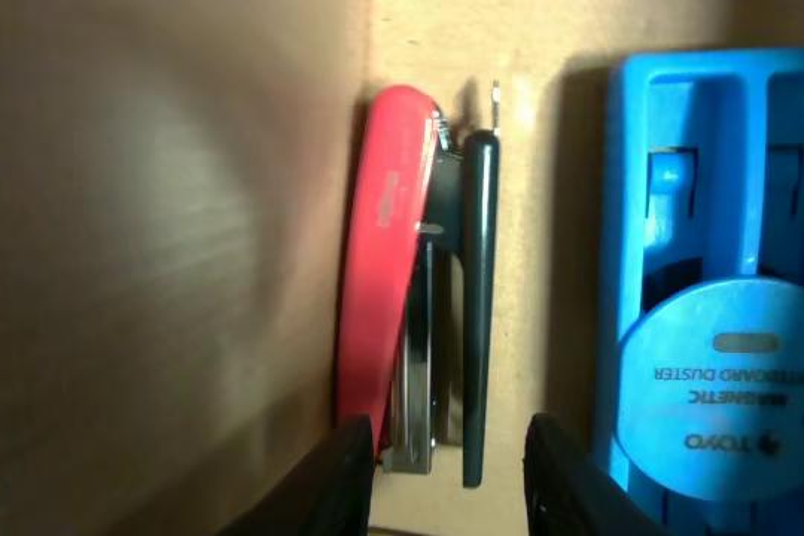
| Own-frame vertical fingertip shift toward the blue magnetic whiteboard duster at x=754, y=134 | up |
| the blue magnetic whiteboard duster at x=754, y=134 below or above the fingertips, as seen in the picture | above |
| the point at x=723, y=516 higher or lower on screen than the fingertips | lower |
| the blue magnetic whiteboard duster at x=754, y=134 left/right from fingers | 6.2 cm right |
